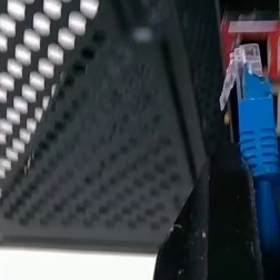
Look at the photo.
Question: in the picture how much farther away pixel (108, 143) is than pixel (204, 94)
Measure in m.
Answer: About 0.026 m

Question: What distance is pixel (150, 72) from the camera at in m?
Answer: About 0.135 m

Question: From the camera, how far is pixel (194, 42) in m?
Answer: About 0.126 m

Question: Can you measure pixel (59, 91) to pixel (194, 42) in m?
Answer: About 0.049 m

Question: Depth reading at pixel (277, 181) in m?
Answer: About 0.078 m

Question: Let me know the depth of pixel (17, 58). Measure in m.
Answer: About 0.141 m

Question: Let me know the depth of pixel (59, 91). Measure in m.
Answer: About 0.148 m

